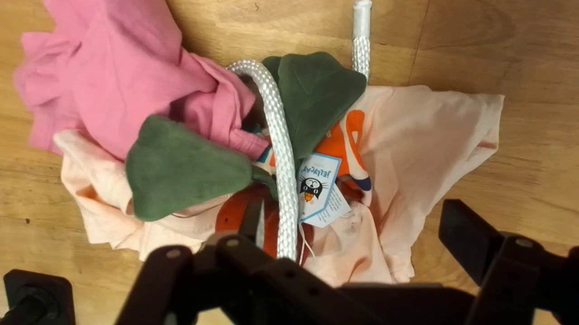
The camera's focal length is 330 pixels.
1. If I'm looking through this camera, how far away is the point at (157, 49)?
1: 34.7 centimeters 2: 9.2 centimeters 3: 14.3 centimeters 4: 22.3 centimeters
4
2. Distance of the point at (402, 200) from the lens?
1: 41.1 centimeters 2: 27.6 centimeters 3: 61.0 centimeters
2
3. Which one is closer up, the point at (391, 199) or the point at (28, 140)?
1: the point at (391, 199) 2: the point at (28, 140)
1
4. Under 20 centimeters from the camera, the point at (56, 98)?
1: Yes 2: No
2
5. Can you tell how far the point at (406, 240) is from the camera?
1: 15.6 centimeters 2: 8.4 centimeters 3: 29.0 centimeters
3
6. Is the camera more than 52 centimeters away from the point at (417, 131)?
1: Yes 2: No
2
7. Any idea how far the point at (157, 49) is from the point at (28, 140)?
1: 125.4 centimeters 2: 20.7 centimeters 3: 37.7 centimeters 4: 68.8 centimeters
2
